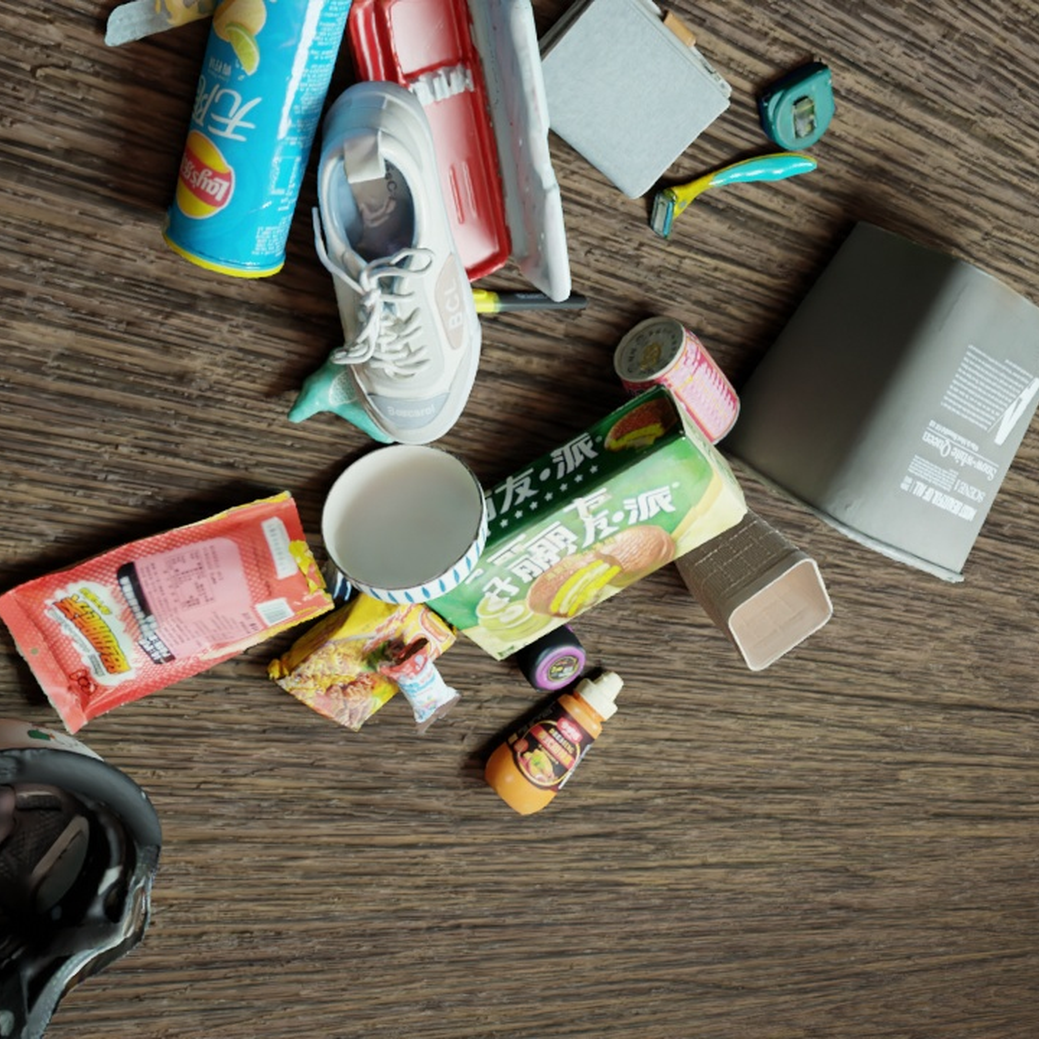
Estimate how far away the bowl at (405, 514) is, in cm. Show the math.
Opposite edges: (321, 523), (488, 523)
Actual size ≈ 12.0 cm
Apparent size = 488 − 321 = 167 px
Focal length ≈ 1320 px
Depth = focal length × actual size / apparent size = 1320 × 12.0 / 167 = 94.9 cm
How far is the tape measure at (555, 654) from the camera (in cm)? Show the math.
Opposite edges: (525, 679), (582, 644)
Actual size ≈ 5.7 cm
Apparent size = √((582 − 525)² + (679 − 644)²) = 67 px
Depth = focal length × actual size / apparent size = 1320 × 5.7 / 67 = 112.3 cm
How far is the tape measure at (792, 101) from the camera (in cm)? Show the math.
Opposite edges: (801, 66), (801, 150)
Actual size ≈ 6.1 cm
Apparent size = 150 − 66 = 84 px
Depth = focal length × actual size / apparent size = 1320 × 6.1 / 84 = 95.9 cm
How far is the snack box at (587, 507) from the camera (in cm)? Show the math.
Opposite edges: (438, 614), (711, 442)
Actual size ≈ 24.6 cm
Apparent size = √((711 − 438)² + (614 − 442)²) = 323 px
Depth = focal length × actual size / apparent size = 1320 × 24.6 / 323 = 100.5 cm
